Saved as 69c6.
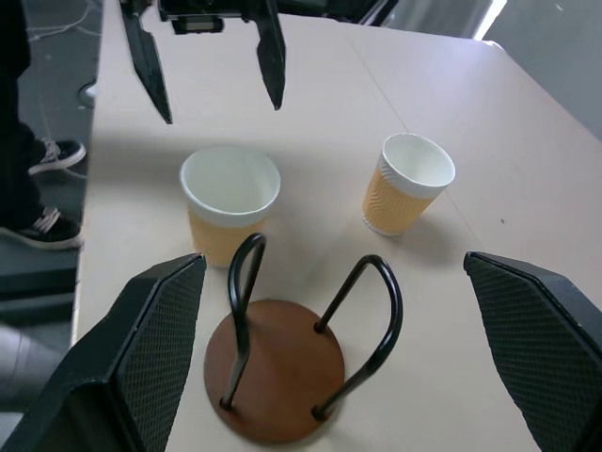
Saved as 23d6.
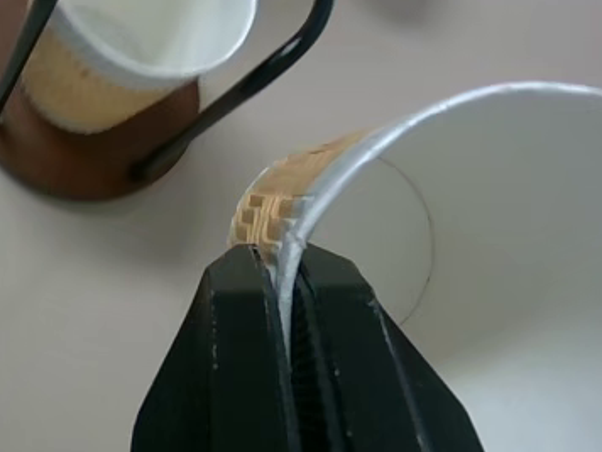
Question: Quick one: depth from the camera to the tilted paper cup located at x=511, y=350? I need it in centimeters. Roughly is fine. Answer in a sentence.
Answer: In this image, the depth of the tilted paper cup located at x=511, y=350 is roughly 14 centimetres.

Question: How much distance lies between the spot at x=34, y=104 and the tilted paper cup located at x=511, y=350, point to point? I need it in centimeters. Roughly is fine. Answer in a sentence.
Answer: The Euclidean distance from the spot at x=34, y=104 to the tilted paper cup located at x=511, y=350 measures 20 centimetres.

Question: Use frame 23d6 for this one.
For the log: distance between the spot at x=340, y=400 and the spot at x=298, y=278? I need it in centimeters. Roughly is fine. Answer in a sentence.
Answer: Measured point to point, the spot at x=340, y=400 and the spot at x=298, y=278 are 2 centimetres apart.

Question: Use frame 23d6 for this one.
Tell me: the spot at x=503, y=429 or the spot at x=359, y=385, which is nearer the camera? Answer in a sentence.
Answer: Between the spot at x=359, y=385 and the spot at x=503, y=429, the nearer to the camera turns out to be the spot at x=359, y=385.

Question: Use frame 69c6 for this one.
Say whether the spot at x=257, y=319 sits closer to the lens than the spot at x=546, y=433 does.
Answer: nope

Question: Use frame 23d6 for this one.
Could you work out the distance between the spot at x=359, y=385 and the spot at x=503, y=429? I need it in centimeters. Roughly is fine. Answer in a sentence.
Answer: The spot at x=359, y=385 and the spot at x=503, y=429 sit about 7 centimetres from each other.

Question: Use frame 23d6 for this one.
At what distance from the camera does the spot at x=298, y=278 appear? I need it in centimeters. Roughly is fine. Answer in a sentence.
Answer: The distance from the camera to the spot at x=298, y=278 is 8 centimetres.

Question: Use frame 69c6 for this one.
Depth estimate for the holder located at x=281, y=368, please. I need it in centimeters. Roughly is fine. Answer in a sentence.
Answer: Relative to the camera, the holder located at x=281, y=368 sits at a depth of 28 centimetres.

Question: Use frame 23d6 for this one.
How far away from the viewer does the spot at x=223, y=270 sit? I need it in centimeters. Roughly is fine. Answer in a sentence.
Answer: The camera depth at the spot at x=223, y=270 is 8 centimetres.

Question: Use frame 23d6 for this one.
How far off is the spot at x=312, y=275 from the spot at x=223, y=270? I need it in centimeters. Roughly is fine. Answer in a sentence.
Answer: Going straight from the spot at x=223, y=270 to the spot at x=312, y=275 covers 1 centimetre.

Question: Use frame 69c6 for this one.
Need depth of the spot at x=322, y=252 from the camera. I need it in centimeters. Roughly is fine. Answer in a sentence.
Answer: The spot at x=322, y=252 is at a depth of 36 centimetres.

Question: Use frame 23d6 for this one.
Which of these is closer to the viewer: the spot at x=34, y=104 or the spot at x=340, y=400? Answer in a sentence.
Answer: Of the spot at x=34, y=104 and the spot at x=340, y=400, the one in front from the camera's view is the spot at x=340, y=400.

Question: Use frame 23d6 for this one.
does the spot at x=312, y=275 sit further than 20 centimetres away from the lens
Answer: nope

